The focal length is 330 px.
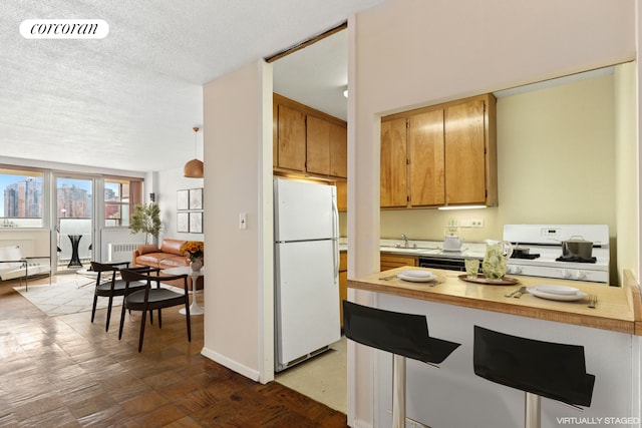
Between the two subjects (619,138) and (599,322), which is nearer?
(599,322)

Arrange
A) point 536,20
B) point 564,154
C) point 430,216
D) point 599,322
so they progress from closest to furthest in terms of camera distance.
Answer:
point 599,322
point 536,20
point 564,154
point 430,216

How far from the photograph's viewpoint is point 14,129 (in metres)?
4.46

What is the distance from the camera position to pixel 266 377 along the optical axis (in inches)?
100

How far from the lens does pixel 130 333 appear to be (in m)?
3.69

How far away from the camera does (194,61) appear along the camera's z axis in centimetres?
259

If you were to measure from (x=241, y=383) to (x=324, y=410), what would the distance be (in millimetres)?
727

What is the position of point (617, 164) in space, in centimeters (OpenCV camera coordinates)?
(236, -39, 264)

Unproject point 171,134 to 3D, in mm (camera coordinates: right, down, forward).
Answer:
(-2233, -1180, 4938)

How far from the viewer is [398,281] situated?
5.72ft

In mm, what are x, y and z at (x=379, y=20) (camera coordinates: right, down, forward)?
(341, -1124, 1925)

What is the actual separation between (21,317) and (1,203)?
3.75 m

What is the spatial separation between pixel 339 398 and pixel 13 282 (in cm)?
737

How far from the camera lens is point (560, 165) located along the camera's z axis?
10.4 feet

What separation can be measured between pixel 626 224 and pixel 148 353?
383cm

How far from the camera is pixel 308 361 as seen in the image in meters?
2.98

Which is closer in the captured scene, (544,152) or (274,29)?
(274,29)

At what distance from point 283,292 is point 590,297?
2.01 metres

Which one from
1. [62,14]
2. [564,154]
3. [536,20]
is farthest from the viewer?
[564,154]

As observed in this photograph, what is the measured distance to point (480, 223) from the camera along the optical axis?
3.63 meters

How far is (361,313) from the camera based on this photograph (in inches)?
56.9

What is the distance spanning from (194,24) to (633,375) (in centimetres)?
275

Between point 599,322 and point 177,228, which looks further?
point 177,228
